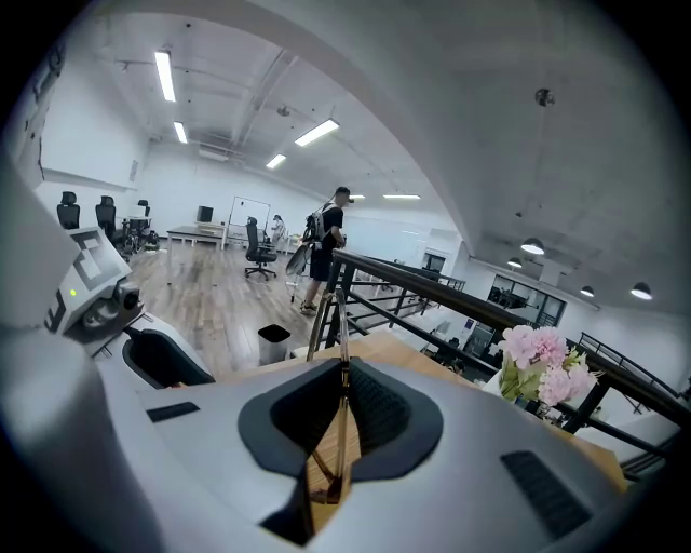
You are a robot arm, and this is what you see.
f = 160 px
Tell me if the spot at (321,191) is beyond 3 m from the camera. Reply YES or NO. YES
Tell which is farther away: the spot at (270,266) or the spot at (305,376). The spot at (270,266)
Please identify which of the spot at (446,314) and the spot at (442,136) is nearest the camera. The spot at (442,136)
distance from camera to the spot at (255,235)? 2.83 m
Estimate the distance from the camera to the spot at (202,291). 1.81 m
Q: distance between the spot at (321,191) and the spot at (270,266)? 3.54 m
How far apart, point to point, are the spot at (442,136) and the spot at (305,376)? 2.25 m
